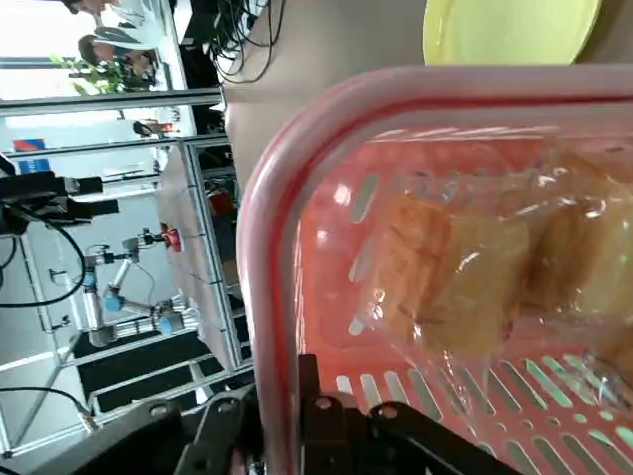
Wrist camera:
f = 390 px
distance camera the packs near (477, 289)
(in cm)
25.7 centimeters from the camera.
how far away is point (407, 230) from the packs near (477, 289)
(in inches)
approx 2.5 inches
